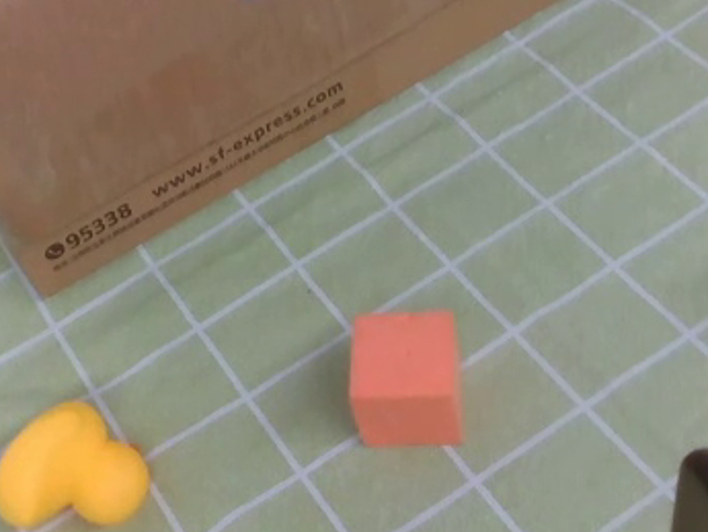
Out of the spot at (376, 432) and the spot at (345, 120), which one is the farther away?
The spot at (345, 120).
From where this photo was taken, how far away is the spot at (298, 524)? I need it in centimetres. Round it.
45 cm.
how far between the spot at (202, 247) and the spot at (411, 337)
I need it in centimetres. Round it.
13 cm.
